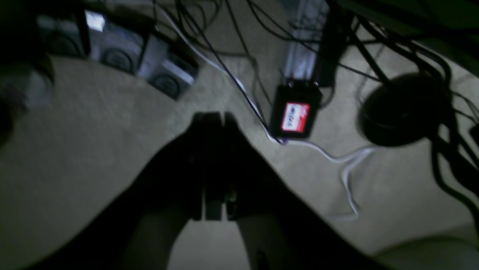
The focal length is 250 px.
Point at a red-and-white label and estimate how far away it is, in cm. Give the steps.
Pixel: (295, 116)
Edges: (284, 114), (306, 119)
Span in the image = √((306 − 284)² + (119 − 114)²) = 23 px
Physical span ≈ 5.0 cm
Depth = focal length × physical span ÷ span in the image = 250 × 5.0 ÷ 23 = 54.3 cm
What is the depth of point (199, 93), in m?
0.639
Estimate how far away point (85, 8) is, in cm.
52.3
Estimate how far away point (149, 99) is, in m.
0.660
